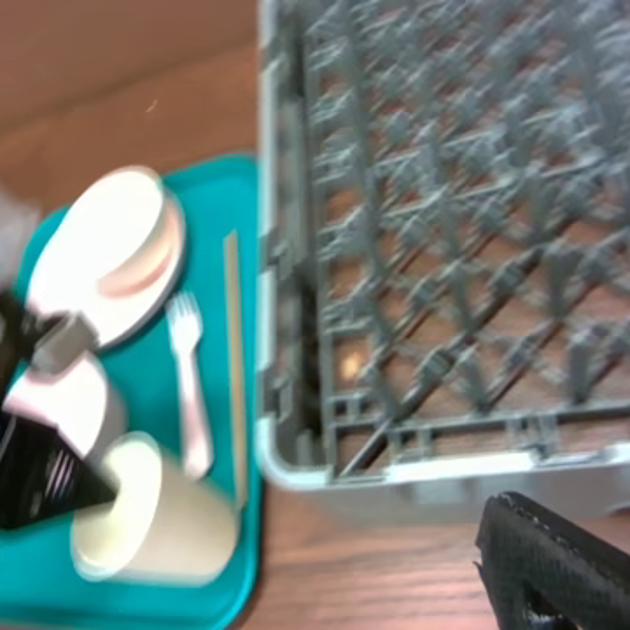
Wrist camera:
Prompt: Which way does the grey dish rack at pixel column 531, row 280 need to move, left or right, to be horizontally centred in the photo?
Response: left

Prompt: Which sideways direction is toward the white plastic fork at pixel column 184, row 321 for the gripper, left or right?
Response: left

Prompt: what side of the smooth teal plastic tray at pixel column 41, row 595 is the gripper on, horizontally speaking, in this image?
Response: right

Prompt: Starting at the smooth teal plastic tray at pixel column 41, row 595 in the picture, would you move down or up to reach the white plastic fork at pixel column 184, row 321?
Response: up

